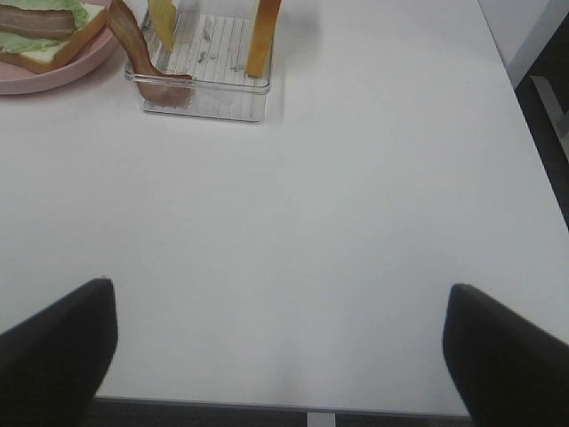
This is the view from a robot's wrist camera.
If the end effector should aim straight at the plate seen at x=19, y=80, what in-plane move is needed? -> 23.5 cm to the left / 2.6 cm up
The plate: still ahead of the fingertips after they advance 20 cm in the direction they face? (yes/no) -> yes
